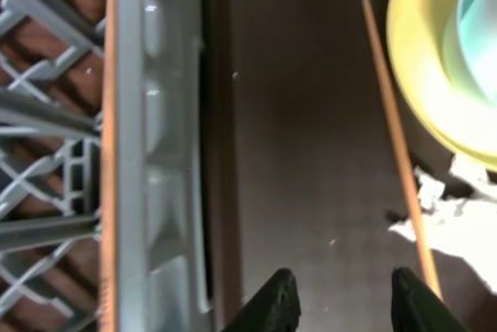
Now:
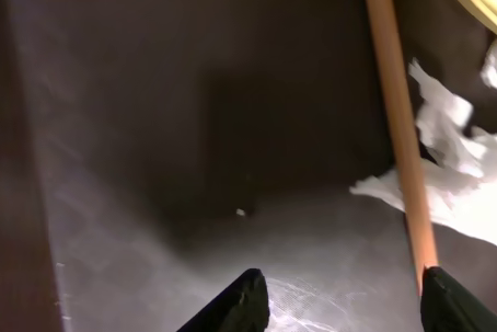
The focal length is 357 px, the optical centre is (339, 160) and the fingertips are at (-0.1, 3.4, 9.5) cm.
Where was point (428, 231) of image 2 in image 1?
[428, 253]
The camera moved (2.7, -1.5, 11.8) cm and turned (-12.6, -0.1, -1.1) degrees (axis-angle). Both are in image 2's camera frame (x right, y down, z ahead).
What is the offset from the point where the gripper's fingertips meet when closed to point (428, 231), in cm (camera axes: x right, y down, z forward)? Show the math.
Match in image 1: (428, 253)
Lens distortion: small
Corrected for the turn = (428, 253) rotated by (12.6, 0.1, 1.1) degrees = (425, 174)
Parallax in y = 174 − 231 = -57 px
Pixels from centre = 174 − 160 = 14 px
Depth = (focal length × move down − pixels from centre × move ahead) / parallax = (357 × (-1.5) − 14 × 11.8) / (-57) = (-535.5 − 165.2) / (-57) = -700.7 / (-57) = 12.3 cm
Right of the camera = (x − centre x) × depth / focal length = (428 − 339) × 12.3 / 357 = 3.1 cm
Down from the camera = (y − centre y) × depth / focal length = (231 − 160) × 12.3 / 357 = 2.4 cm
Offset = (right, down, depth) − fingertips = (3.1, 2.4, 12.3) − (-0.1, 3.4, 9.5) = (3.2, -1.0, 2.8) cm
Between the fingers? no
